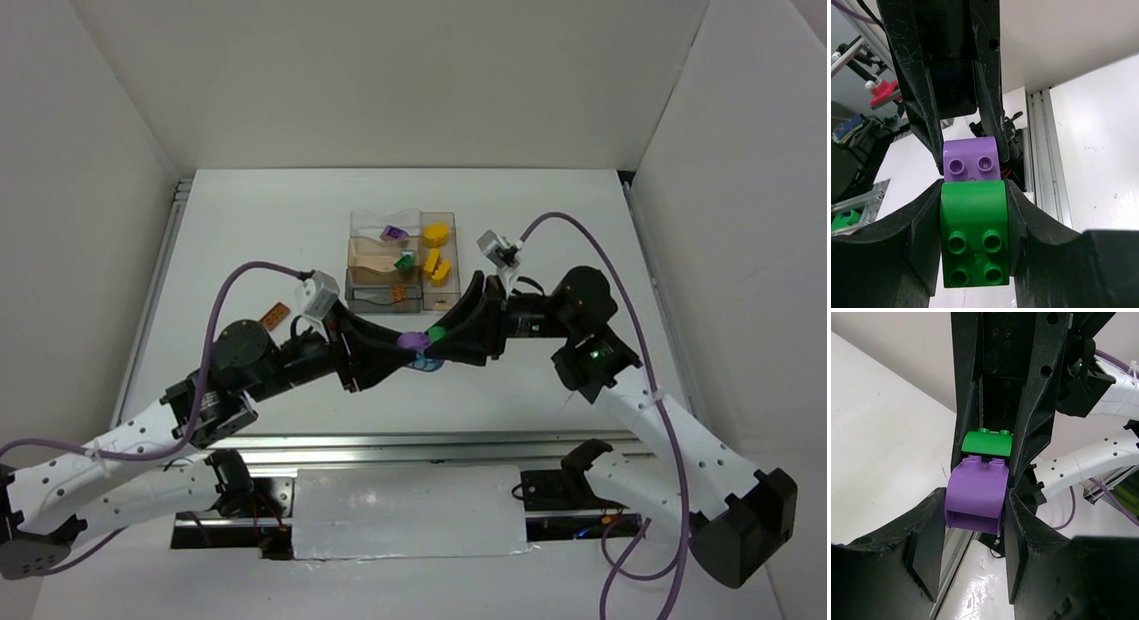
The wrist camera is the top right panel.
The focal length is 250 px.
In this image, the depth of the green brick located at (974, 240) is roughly 116 millimeters.
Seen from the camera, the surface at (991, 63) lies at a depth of 175 millimeters.
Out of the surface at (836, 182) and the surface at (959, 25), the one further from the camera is the surface at (836, 182).
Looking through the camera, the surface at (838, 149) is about 1929 millimeters away.
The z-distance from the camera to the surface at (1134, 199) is 424 millimeters.
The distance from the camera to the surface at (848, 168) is 1992 millimeters.
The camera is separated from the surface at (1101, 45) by 686 millimeters.
